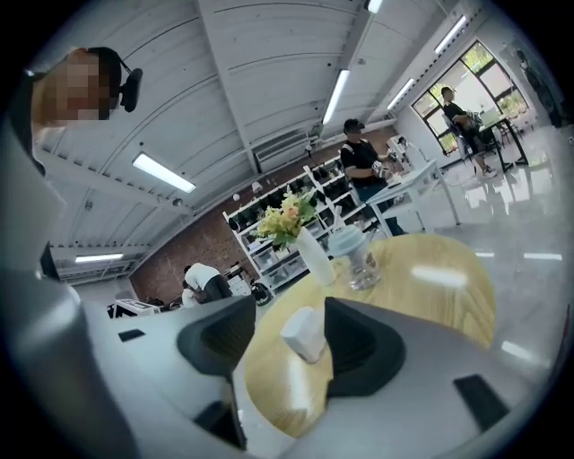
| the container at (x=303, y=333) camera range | 0.18m. |
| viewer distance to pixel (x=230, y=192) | 3.22m. |
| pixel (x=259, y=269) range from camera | 2.59m. |
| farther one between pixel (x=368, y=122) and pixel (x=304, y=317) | Pixel (x=368, y=122). |
